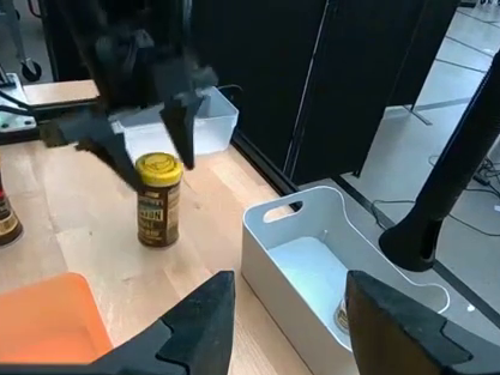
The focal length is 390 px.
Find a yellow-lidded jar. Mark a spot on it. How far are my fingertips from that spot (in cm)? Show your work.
Where the fingertips would meet: pixel (291, 283), depth ~ 10.9 cm
Yellow-lidded jar: pixel (158, 167), depth ~ 40.3 cm
Ahead = object depth - fingertip depth = 40.3 - 10.9 = 29.4 cm
Right of the fingertips ~ -10.9 cm
Down from the fingertips ~ -7.1 cm
Straight-line distance = sqrt(ahead**2 + right**2 + down**2) = sqrt(29.4**2 + (-10.9)**2 + (-7.1)**2) = 32.1 cm
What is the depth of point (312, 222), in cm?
49.5
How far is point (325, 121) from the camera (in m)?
1.774
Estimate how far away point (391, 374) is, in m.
0.076
